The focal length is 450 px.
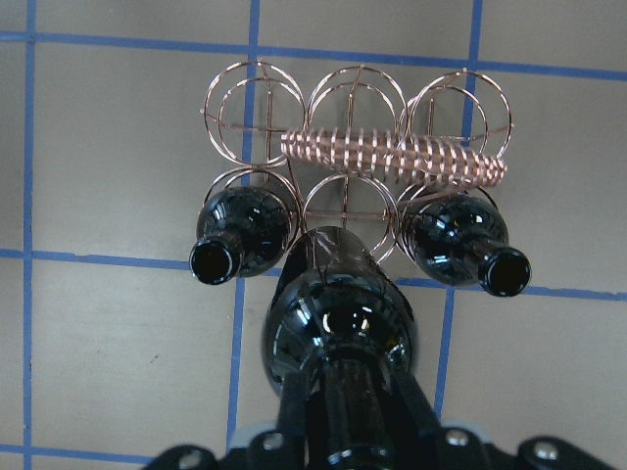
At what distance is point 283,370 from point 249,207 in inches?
6.73

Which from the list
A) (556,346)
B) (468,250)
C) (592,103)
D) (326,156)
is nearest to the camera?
(326,156)

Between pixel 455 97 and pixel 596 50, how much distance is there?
0.157m

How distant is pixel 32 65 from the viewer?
1.614ft

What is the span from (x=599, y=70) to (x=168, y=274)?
0.523 meters

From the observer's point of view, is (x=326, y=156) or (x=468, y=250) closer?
(x=326, y=156)

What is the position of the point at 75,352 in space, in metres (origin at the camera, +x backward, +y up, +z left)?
(-0.528, -0.141, 0.285)

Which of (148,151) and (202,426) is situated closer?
(148,151)

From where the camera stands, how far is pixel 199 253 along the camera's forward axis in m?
0.257

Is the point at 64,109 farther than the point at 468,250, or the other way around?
the point at 64,109

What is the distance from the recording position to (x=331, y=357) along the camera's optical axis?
0.531 ft

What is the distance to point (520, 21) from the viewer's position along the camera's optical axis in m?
0.478

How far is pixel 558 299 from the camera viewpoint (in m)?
0.513

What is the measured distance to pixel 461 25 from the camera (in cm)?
48.0

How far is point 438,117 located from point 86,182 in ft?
1.299

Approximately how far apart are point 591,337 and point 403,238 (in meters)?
0.290

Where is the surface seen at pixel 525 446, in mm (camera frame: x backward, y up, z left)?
(-105, -50, -48)

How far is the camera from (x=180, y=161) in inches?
19.75

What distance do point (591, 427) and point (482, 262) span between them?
1.331 ft

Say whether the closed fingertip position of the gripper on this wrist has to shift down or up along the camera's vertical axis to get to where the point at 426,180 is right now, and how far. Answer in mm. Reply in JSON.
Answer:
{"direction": "up", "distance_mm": 81}

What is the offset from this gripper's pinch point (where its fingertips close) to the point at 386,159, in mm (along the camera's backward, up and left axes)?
(-22, 89, -16)

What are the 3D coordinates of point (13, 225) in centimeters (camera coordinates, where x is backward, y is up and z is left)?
(-51.3, 0.7, 34.8)

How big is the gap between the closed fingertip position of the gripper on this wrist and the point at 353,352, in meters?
0.017

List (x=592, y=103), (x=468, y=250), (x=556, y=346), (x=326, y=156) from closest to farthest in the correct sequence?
(x=326, y=156) → (x=468, y=250) → (x=592, y=103) → (x=556, y=346)

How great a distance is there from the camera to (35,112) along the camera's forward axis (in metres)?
0.498

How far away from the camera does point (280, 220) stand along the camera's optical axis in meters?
0.351

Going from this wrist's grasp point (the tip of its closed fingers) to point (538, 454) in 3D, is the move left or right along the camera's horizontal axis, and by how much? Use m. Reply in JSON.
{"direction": "right", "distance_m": 0.039}
